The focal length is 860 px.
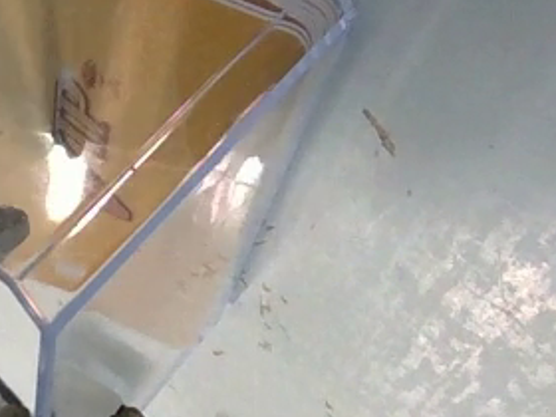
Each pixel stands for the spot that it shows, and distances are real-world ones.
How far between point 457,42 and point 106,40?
48mm

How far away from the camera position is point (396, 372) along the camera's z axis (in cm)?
15.4

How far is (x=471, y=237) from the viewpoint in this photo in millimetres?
127

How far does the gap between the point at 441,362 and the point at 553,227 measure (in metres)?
0.036

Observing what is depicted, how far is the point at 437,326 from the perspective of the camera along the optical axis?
0.140 meters

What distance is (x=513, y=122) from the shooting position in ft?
0.370

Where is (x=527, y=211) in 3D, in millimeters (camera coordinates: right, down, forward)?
(30, 1, 118)

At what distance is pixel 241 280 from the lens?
17.2 cm

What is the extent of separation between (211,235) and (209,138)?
0.021 m

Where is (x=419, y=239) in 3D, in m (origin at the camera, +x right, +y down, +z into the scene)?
(0.020, 0.005, 0.133)

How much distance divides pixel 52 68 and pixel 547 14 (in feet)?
0.229

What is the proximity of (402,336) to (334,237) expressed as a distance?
20 mm

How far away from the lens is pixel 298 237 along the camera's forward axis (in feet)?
0.501

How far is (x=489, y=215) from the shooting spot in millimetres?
123

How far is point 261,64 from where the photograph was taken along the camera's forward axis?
11.8cm

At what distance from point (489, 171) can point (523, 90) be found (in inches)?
0.50

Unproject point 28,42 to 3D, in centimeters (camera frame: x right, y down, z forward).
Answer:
(-3.9, -2.6, 13.3)

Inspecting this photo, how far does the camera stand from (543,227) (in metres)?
0.118
